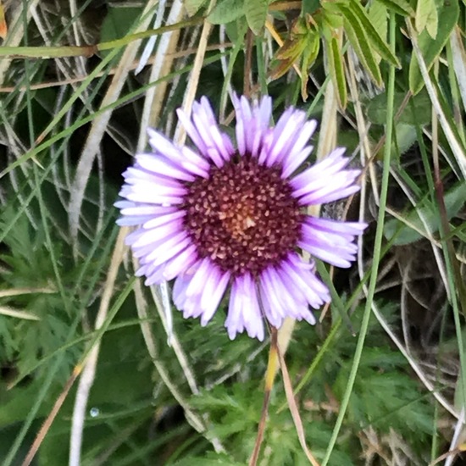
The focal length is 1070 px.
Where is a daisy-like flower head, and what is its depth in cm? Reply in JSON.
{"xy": [238, 217], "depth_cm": 11.3}
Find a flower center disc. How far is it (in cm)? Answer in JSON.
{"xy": [242, 216], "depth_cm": 11.3}
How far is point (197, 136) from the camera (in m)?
0.10
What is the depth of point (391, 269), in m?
0.14
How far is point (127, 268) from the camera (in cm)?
13.4
